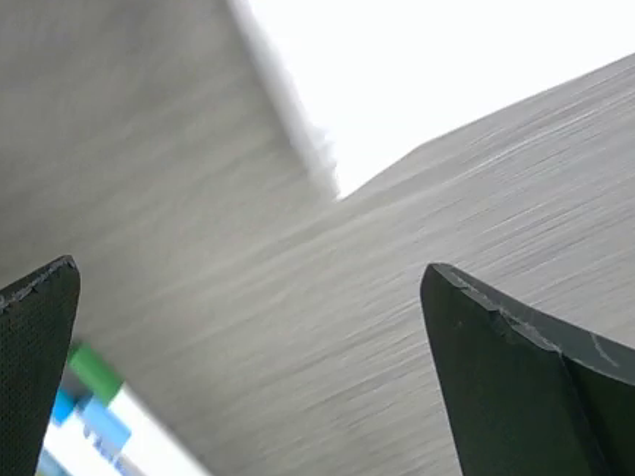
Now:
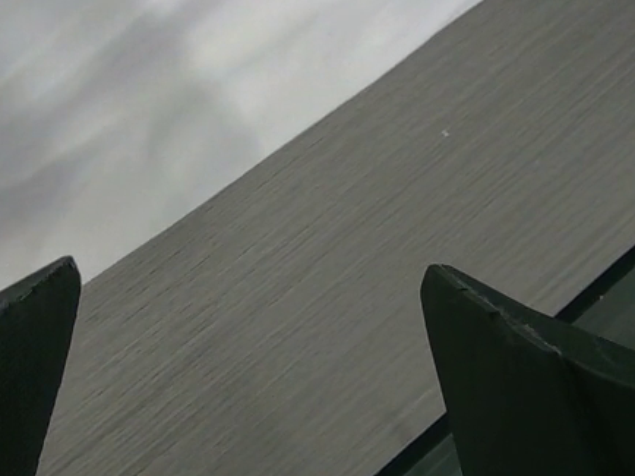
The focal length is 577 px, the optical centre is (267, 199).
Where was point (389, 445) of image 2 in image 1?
hidden
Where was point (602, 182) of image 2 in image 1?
out of view
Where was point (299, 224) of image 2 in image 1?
[554, 211]
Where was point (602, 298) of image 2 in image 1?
out of view
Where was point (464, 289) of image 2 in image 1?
on the gripper
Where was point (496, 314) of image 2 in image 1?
on the gripper
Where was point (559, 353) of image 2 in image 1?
on the gripper
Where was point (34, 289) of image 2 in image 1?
on the gripper
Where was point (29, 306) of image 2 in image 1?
on the gripper
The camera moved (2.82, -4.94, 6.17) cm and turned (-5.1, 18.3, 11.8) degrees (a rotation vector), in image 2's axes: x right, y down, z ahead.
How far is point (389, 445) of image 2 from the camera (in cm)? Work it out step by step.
Same point in image 1: hidden, so can't triangulate
Estimated depth ≈ 33.3 cm
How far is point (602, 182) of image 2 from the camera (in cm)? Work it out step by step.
Same point in image 1: out of view, so can't triangulate
Estimated depth ≈ 32.6 cm
